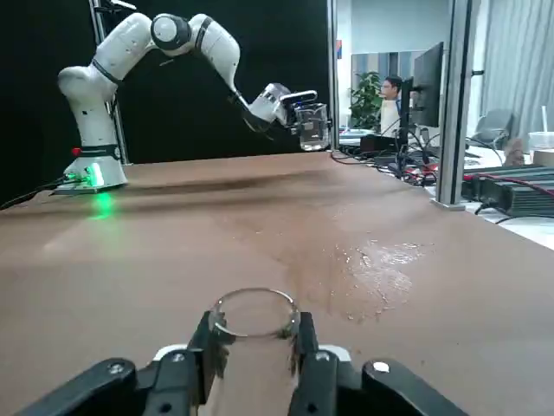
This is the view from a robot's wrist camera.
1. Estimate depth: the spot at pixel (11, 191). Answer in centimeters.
103.3 cm
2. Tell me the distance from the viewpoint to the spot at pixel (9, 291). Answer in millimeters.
469 mm
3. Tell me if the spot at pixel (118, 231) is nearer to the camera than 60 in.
yes
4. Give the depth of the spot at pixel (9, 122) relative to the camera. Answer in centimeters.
108.9 cm
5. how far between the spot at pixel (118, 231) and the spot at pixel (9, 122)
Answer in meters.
0.745 m
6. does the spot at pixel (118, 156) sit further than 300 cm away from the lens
no
